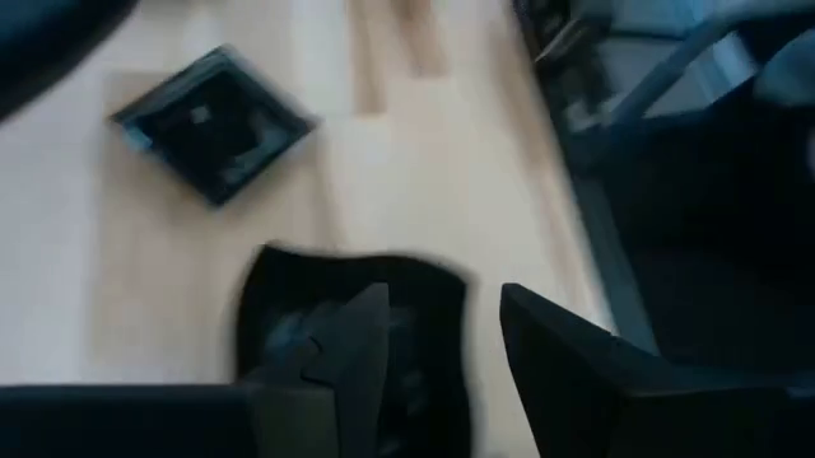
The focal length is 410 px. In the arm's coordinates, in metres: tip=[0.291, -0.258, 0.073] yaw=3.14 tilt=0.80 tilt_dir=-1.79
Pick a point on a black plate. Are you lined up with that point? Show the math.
Black plate: at (427, 303)
Where the gripper would land, going straight down: (403, 343)
Gap right in the picture ≈ 0.009 m
Gap up in the picture ≈ 0.015 m
Picture right, in the arm's axes = (cos(yaw), sin(yaw)) = (cos(3.14), sin(3.14)) = (-1.000, 0.002)
Picture up, in the arm's axes = (-sin(yaw), cos(yaw)) = (-0.002, -1.000)
Move = gap right · picture right + gap up · picture up = 0.009 · (-1.000, 0.002) + 0.015 · (-0.002, -1.000) = (-0.009, -0.015) m
Goal = tip + move = (0.291, -0.258) + (-0.009, -0.015) = (0.282, -0.273) m
Distance to move = √((-0.009)² + (-0.015)²) = 0.017 m
Lined up (within 0.02 m)? 0.017 < 0.02, so yes
